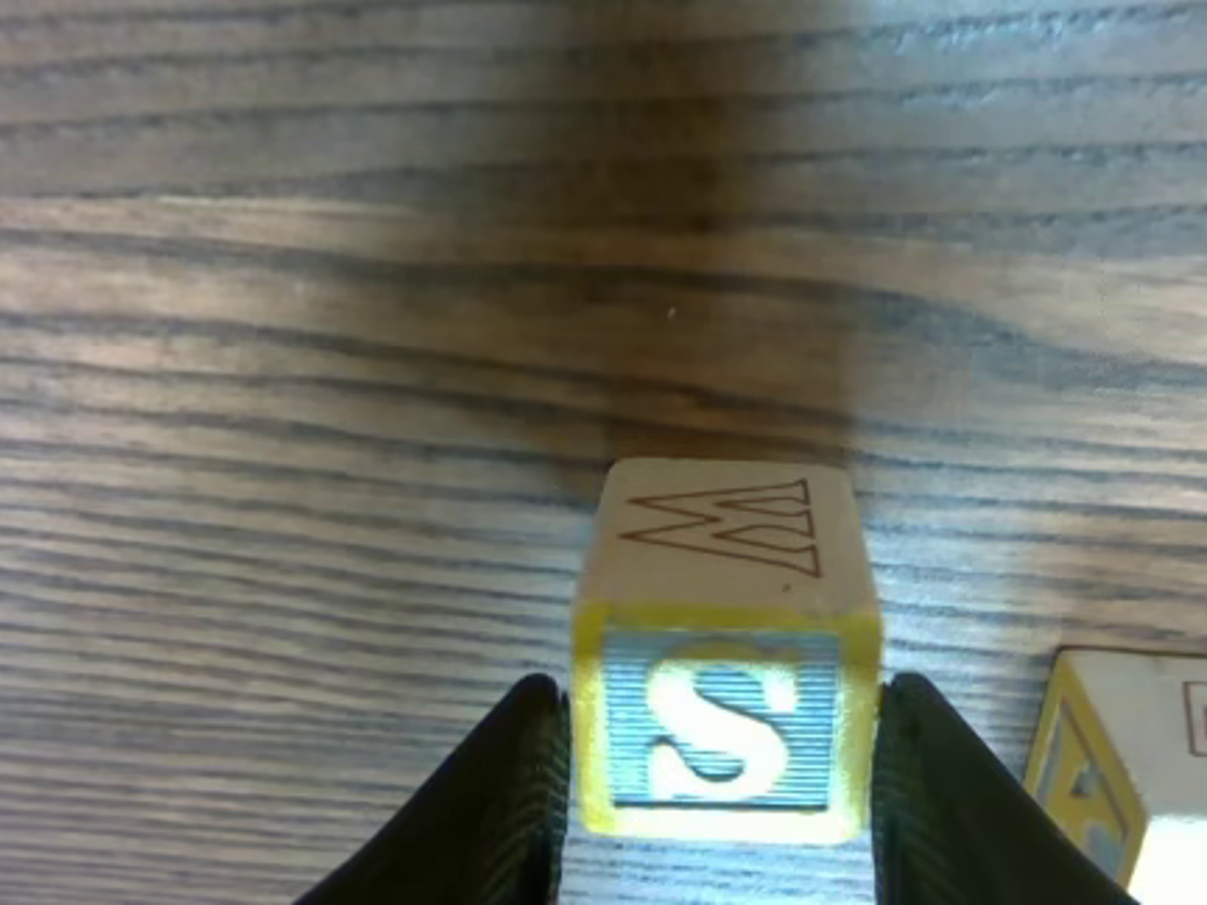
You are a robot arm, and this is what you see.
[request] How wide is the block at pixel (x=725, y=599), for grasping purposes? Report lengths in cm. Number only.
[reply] 2.8
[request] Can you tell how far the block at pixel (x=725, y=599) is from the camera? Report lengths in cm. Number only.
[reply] 8.4
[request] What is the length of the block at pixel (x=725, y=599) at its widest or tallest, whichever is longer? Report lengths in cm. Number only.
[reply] 4.1
